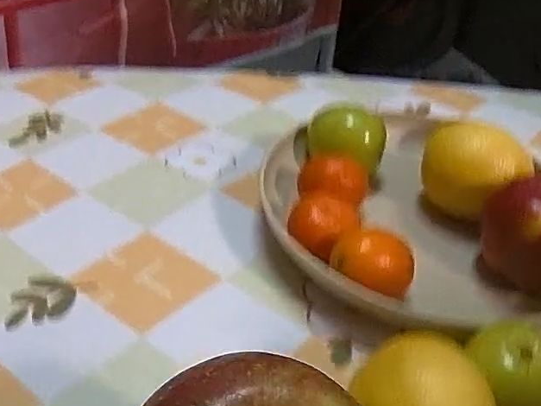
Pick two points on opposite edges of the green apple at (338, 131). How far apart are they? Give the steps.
Real size ≈ 4.7 cm
Endpoints: (310, 122), (385, 147)
Apparent size = sqrt((385 - 310)^2 + (147 - 122)^2) = 79 px
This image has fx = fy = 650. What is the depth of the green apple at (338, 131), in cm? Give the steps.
Distance from the camera = focal length * real size / apparent size = 650 * 4.7 / 79 = 38.7 cm
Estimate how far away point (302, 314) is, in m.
0.311
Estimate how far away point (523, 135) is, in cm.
47.0
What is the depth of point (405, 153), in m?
0.413
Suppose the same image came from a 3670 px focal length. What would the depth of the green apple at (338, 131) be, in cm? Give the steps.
Distance from the camera = focal length * real size / apparent size = 3670 * 4.7 / 79 = 218.3 cm
